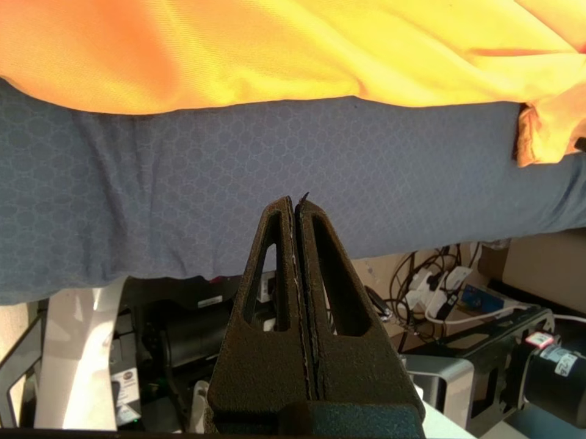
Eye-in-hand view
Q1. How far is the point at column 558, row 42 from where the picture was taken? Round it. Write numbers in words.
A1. Eleven inches.

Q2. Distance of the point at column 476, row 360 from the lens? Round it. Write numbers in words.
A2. Nineteen inches.

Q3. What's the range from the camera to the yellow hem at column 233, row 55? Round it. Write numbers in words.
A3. Six inches.

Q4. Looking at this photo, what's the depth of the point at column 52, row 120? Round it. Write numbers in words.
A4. Five inches.

